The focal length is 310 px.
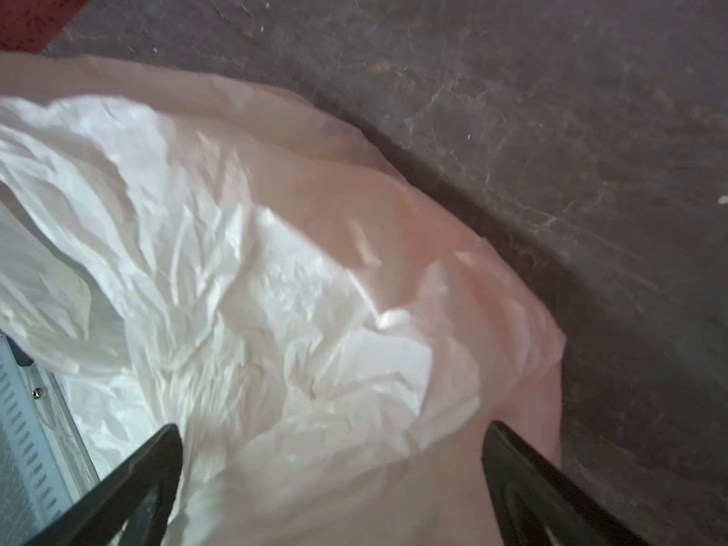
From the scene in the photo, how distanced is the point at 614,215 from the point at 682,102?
97 mm

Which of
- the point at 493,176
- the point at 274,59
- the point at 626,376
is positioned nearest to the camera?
the point at 626,376

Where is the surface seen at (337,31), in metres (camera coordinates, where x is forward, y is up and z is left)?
(0.310, 0.229, 0.028)

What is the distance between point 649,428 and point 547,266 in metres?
0.110

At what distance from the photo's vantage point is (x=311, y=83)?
302 mm

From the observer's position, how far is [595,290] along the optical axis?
0.240 metres

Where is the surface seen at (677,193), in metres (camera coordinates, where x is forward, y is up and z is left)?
(0.247, 0.053, -0.220)

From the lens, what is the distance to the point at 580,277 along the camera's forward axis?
9.53 inches

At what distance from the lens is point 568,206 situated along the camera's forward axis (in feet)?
0.829

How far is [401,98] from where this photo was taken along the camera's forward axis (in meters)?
0.287

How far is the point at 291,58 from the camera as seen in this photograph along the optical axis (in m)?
0.311

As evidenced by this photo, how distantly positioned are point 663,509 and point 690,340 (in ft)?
0.325

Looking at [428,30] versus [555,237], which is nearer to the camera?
[555,237]

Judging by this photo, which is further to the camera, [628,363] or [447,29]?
[447,29]

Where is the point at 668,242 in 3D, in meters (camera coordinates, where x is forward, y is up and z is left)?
(0.241, 0.020, -0.209)

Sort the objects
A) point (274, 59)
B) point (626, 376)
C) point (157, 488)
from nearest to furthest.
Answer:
point (157, 488) → point (626, 376) → point (274, 59)

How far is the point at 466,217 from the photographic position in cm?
25.9

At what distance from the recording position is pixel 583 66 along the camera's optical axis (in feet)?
0.896

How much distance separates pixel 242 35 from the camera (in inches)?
12.80

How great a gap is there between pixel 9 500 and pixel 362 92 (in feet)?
1.590

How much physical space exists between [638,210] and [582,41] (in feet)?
0.465

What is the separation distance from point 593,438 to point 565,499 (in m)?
0.192

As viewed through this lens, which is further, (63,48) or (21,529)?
(63,48)
